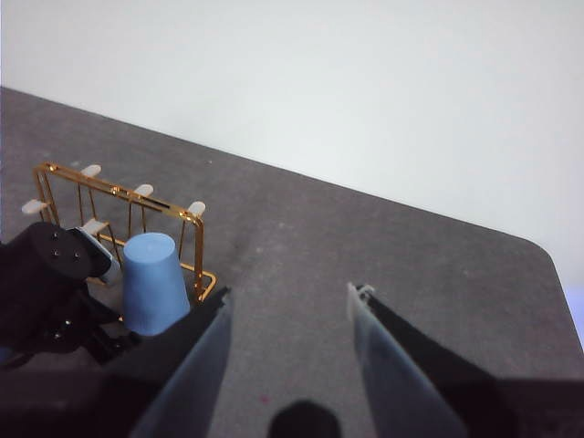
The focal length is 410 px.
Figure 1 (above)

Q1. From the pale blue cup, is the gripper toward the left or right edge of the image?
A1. right

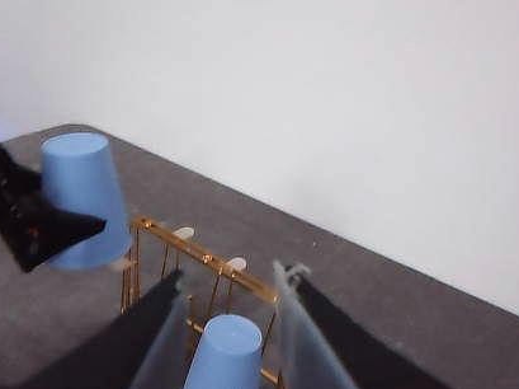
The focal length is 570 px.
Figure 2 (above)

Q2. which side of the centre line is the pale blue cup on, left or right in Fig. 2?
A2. left

